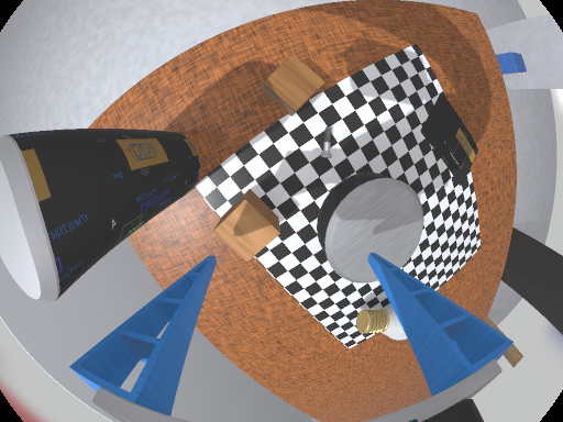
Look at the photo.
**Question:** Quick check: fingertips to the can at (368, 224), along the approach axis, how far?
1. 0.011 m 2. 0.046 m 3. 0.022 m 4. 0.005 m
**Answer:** 3.

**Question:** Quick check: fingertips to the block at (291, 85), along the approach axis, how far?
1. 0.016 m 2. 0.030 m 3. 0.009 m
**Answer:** 2.

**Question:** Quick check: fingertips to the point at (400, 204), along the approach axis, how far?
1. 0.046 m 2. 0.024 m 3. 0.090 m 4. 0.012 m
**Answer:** 2.

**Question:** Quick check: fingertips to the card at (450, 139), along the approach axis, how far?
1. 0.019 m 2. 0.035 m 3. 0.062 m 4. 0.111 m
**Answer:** 3.

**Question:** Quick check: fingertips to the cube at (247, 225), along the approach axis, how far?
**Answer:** 0.023 m

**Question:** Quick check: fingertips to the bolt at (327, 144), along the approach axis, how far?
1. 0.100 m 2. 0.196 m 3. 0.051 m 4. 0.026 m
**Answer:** 3.

